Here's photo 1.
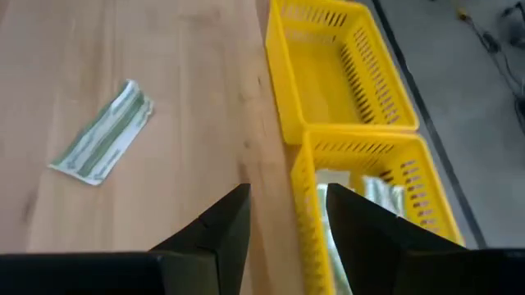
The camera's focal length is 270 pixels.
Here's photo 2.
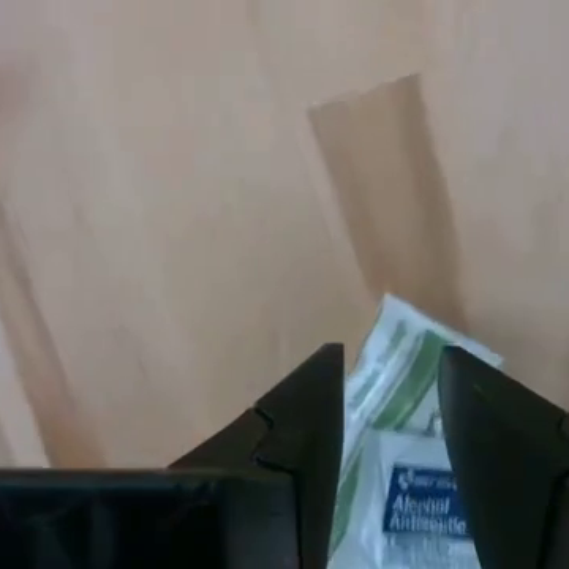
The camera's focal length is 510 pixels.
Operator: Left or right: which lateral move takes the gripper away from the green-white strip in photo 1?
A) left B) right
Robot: B
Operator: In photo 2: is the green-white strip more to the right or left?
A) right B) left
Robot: A
